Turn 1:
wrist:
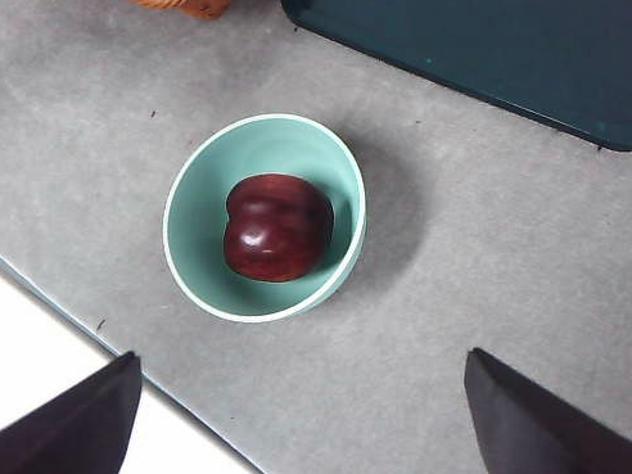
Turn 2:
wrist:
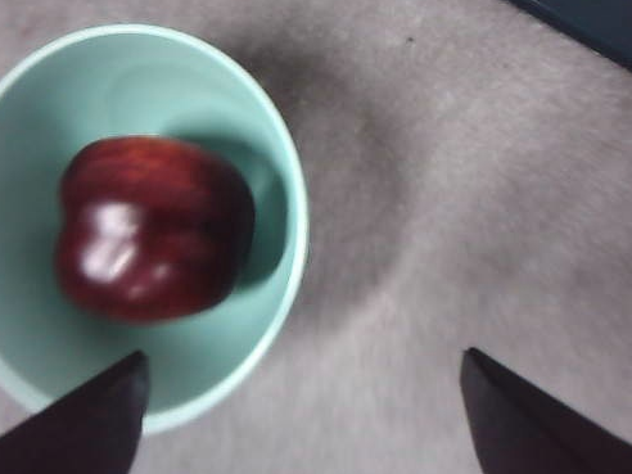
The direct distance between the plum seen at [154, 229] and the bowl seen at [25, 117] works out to 6.7 centimetres.
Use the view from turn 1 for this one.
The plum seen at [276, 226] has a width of 6.0 centimetres.
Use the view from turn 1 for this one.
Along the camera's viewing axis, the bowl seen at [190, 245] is 34.7 centimetres out.
